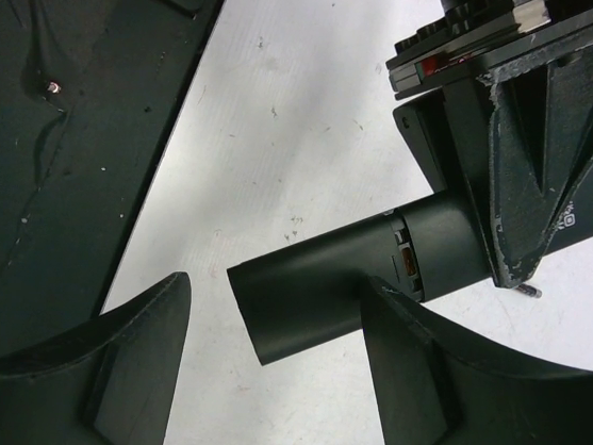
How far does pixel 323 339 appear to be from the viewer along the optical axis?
0.155m

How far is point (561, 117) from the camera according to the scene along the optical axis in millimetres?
146

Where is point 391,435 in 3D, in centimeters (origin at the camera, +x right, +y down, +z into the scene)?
(2.6, 5.8, 11.3)

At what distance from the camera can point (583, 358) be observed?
499 millimetres

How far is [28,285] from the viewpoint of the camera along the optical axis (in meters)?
0.275

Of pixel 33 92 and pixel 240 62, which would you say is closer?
pixel 33 92

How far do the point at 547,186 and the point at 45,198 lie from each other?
287 mm

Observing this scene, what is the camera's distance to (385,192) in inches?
14.87

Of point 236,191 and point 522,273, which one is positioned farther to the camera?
point 236,191

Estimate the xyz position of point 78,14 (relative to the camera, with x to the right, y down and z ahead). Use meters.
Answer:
(-0.146, -0.139, 0.275)

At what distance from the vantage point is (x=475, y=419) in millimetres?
65

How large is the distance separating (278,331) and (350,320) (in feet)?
0.089

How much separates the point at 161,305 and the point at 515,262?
126 mm

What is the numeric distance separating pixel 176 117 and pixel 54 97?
0.262 feet

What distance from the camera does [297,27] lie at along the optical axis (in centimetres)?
33.6

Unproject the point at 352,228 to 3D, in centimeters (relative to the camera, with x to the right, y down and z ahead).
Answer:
(2.1, 0.2, 15.6)

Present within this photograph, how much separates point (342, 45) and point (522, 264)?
0.257 metres

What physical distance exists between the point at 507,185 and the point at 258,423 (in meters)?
0.291

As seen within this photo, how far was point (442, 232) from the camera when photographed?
0.156 metres

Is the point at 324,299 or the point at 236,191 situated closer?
the point at 324,299

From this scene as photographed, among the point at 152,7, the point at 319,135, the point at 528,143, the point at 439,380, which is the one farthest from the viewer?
the point at 319,135

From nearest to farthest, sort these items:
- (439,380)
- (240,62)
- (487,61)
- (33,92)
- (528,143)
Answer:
(439,380) → (487,61) → (528,143) → (33,92) → (240,62)

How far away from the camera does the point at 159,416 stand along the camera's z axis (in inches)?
4.44
